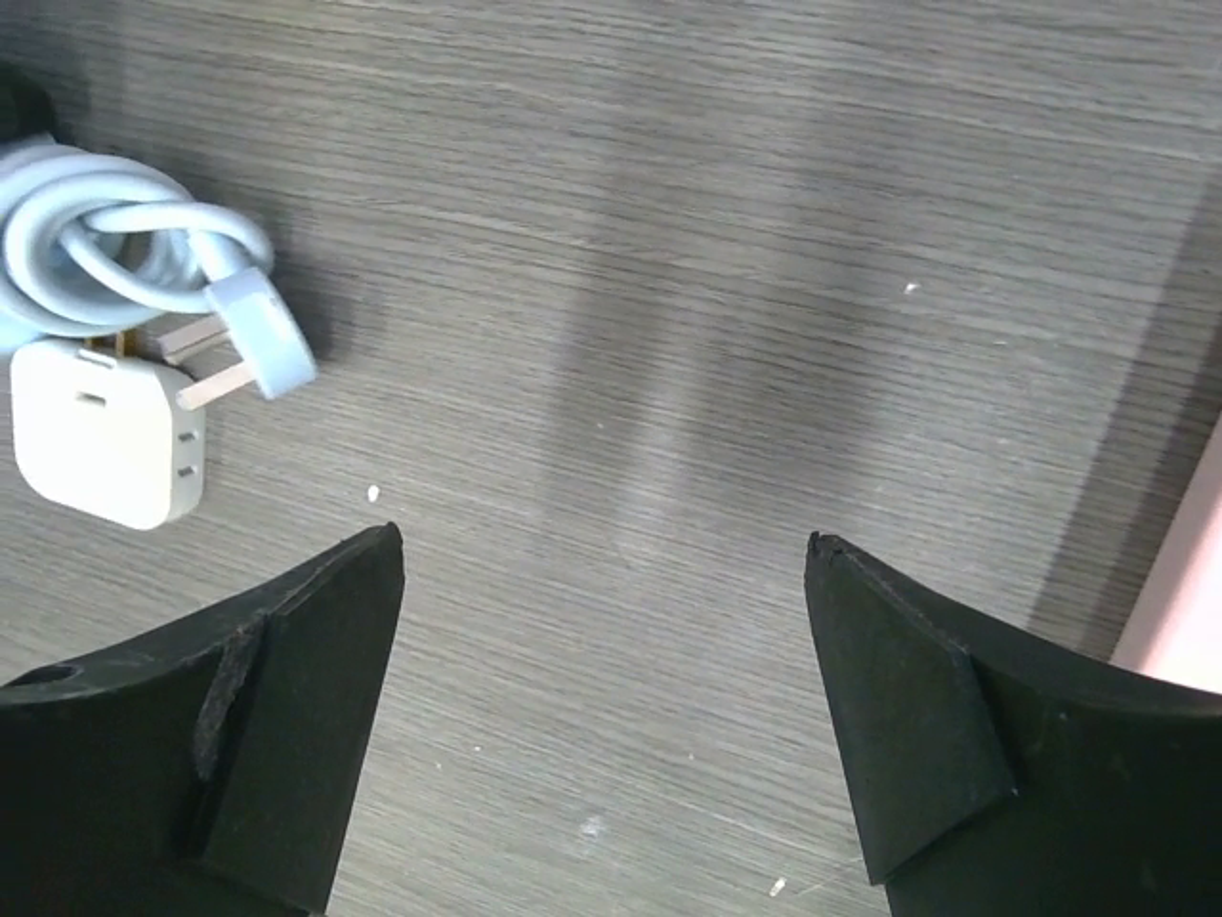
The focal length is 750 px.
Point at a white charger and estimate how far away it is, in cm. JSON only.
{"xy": [107, 444], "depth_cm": 24.6}
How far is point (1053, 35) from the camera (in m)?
0.168
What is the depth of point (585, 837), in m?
0.259
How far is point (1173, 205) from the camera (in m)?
0.170
